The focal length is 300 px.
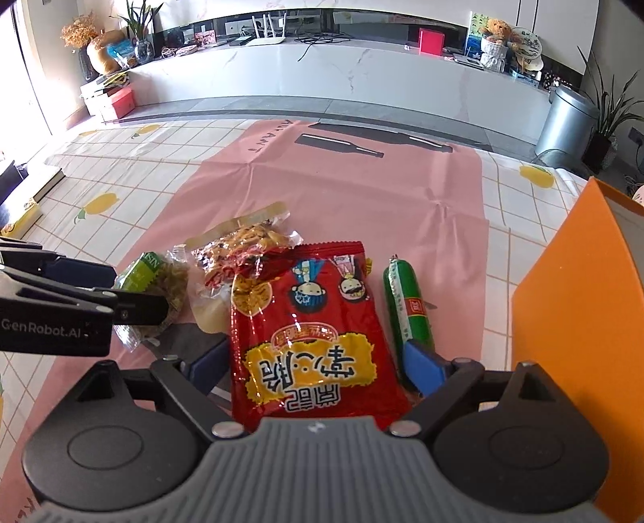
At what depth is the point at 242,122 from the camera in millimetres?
371

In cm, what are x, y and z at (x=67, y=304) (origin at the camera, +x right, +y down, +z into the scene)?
(-10.0, 1.3, 8.8)

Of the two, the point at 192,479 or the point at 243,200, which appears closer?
the point at 192,479

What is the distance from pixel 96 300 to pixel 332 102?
1.525 m

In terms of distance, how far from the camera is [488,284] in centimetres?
20.4

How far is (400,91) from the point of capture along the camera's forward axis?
1250 millimetres

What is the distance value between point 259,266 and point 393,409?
103mm

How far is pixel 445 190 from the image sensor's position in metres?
0.268

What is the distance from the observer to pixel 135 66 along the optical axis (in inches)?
54.55

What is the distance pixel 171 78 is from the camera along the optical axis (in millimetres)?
1416

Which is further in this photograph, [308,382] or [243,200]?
[243,200]

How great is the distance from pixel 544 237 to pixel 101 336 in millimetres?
343

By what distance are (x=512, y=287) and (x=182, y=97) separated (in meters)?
1.994

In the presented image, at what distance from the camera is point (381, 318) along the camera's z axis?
7.46 inches

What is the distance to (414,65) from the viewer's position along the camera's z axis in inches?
44.14

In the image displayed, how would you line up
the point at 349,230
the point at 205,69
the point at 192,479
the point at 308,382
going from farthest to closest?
the point at 205,69, the point at 349,230, the point at 308,382, the point at 192,479

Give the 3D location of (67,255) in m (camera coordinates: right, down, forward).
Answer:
(-0.262, -0.017, 0.233)

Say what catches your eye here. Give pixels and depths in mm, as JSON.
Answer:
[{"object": "orange box", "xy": [576, 322], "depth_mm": 107}, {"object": "pale round snack", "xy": [211, 314], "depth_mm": 171}, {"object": "red noodle-snack packet", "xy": [310, 322], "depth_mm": 148}, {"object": "green sausage", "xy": [407, 298], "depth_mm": 175}]
